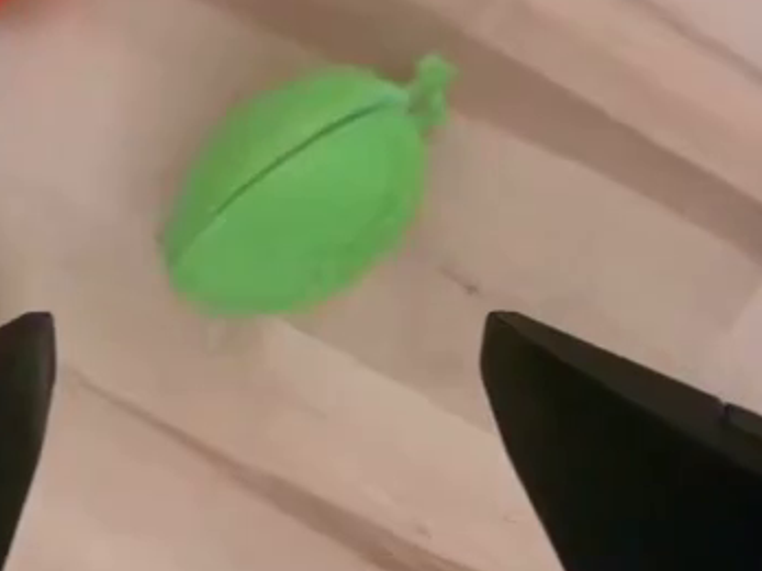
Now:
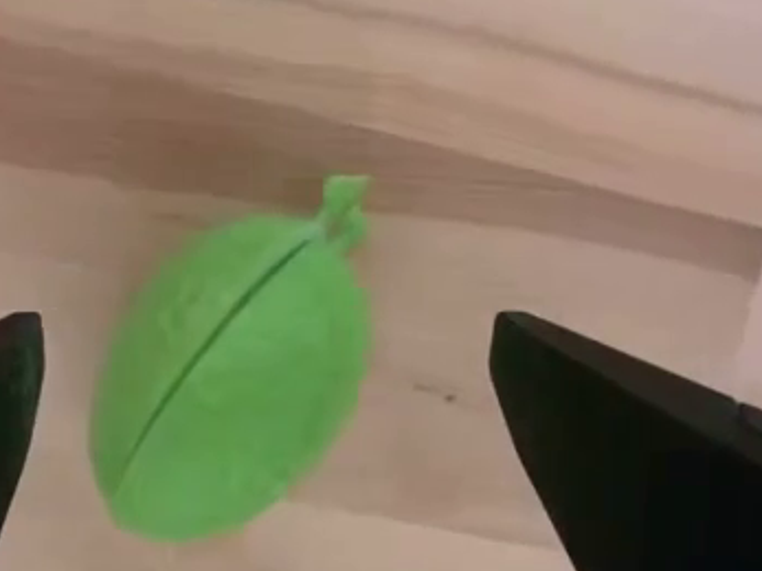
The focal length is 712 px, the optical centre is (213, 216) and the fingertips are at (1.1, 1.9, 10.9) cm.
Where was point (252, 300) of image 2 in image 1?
[329, 135]
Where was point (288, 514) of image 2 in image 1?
[304, 344]
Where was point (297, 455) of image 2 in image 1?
[325, 283]
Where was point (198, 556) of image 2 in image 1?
[230, 354]
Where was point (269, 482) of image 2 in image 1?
[297, 291]
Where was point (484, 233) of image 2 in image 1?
[546, 157]
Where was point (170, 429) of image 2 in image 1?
[227, 225]
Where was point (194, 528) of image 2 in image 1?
[233, 305]
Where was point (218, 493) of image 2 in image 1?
[257, 286]
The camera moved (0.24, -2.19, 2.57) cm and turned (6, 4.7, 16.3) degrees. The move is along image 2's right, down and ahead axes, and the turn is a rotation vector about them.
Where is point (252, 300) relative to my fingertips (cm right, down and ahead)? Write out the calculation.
Match in image 1: (329, 135)
Lens distortion: small
Corrected for the turn = (329, 135) rotated by (-6, -4.7, -16.3) degrees = (253, 189)
Disparity in y = 189 − 300 = -111 px
Pixels from centre = 189 − 216 = -27 px
Depth = (focal length × move down − pixels from centre × move ahead) / disparity = (712 × (-2.19) − (-27) × 2.57) / (-111) = (-1559.28 − (-69.39)) / (-111) = -1489.89 / (-111) = 13.4 cm
Right of the camera = (x − centre x) × depth / focal length = (252 − 213) × 13.4 / 712 = 0.7 cm
Down from the camera = (y − centre y) × depth / focal length = (300 − 216) × 13.4 / 712 = 1.6 cm
From the fingertips = (right, down, depth) − fingertips = (0.7, 1.6, 13.4) − (1.1, 1.9, 10.9) = (-0.4, -0.3, 2.5) cm
Would closing now pinch that exact spot? no
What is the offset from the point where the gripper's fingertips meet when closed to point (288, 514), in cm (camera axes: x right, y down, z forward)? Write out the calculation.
Match in image 1: (304, 344)
Lens distortion: small
Corrected for the turn = (304, 344) rotated by (-6, -4.7, -16.3) degrees = (290, 397)
Disparity in y = 397 − 514 = -117 px
Pixels from centre = 397 − 216 = 181 px
Depth = (focal length × move down − pixels from centre × move ahead) / disparity = (712 × (-2.19) − 181 × 2.57) / (-117) = (-1559.28 − 465.17) / (-117) = -2024.45 / (-117) = 17.3 cm
Right of the camera = (x − centre x) × depth / focal length = (288 − 213) × 17.3 / 712 = 1.8 cm
Down from the camera = (y − centre y) × depth / focal length = (514 − 216) × 17.3 / 712 = 7.2 cm
From the fingertips = (right, down, depth) − fingertips = (1.8, 7.2, 17.3) − (1.1, 1.9, 10.9) = (0.7, 5.3, 6.4) cm
Would closing now pinch that exact spot? no
